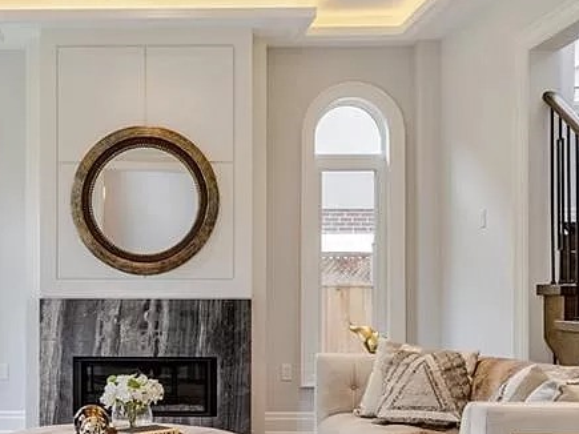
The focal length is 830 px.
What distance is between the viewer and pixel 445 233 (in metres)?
6.50

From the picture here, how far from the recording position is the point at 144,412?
3.53 meters

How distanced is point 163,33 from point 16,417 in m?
3.12

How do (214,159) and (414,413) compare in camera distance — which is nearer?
(414,413)

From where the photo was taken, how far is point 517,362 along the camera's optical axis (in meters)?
4.35

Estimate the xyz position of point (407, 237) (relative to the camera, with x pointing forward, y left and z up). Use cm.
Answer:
(671, -89, -17)

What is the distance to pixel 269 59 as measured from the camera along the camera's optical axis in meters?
6.61

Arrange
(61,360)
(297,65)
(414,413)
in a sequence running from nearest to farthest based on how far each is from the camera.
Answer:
(414,413) → (61,360) → (297,65)

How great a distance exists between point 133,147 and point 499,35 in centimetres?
246

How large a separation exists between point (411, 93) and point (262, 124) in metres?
1.21

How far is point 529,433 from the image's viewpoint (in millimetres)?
2729

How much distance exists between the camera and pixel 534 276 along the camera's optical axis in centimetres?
512

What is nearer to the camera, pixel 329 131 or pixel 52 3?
pixel 52 3

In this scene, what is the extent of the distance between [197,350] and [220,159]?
4.48ft

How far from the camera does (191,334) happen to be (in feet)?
19.1

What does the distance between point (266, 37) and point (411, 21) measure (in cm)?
101

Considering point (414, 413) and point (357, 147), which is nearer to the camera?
point (414, 413)

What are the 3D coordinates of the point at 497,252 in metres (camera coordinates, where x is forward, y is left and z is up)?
(5.50, -1.26, -0.23)

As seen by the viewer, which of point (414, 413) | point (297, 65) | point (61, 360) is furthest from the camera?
point (297, 65)

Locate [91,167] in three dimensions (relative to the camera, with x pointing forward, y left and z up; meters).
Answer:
(5.75, 1.39, 0.36)

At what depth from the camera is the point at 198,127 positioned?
596 centimetres

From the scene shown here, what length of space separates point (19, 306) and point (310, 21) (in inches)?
119

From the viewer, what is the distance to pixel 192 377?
19.3ft
